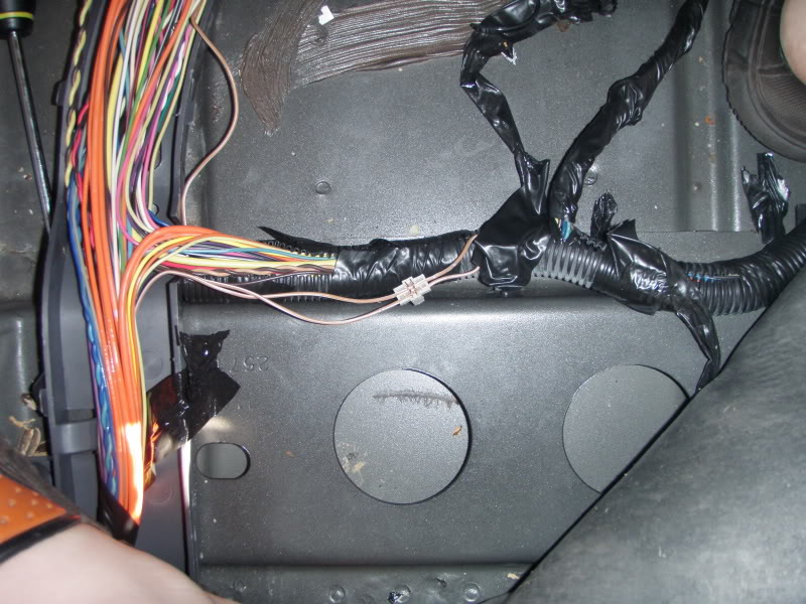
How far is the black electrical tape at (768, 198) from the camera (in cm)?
40.0
